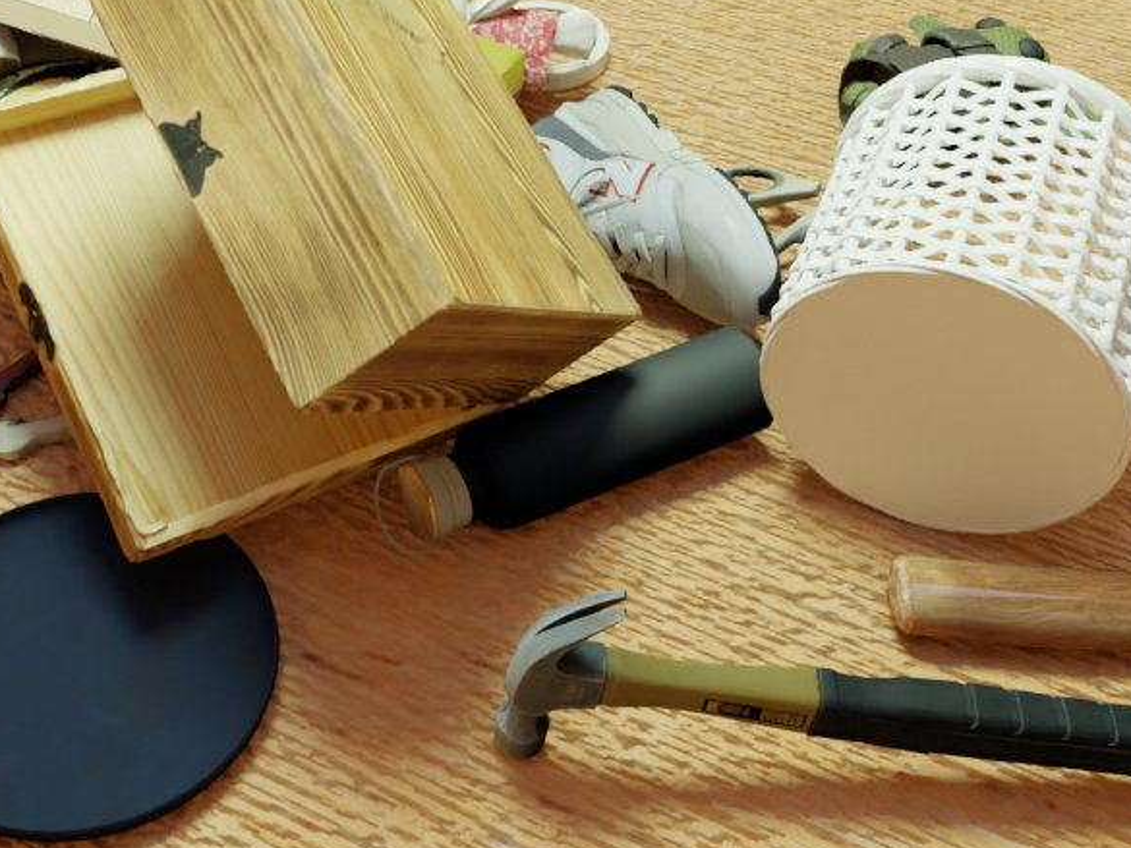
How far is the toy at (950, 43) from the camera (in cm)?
119.2
